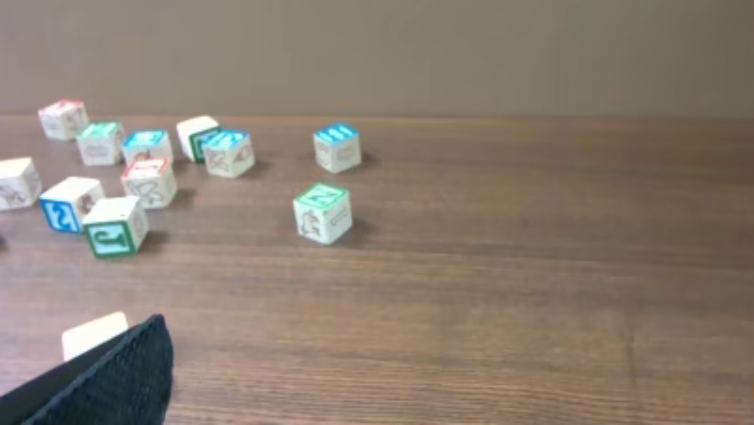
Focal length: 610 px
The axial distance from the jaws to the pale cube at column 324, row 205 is 292 millimetres.
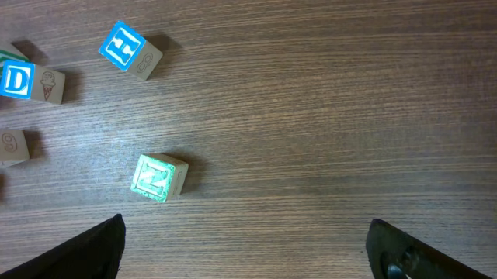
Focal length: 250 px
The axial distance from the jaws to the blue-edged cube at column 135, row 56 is 127 millimetres.
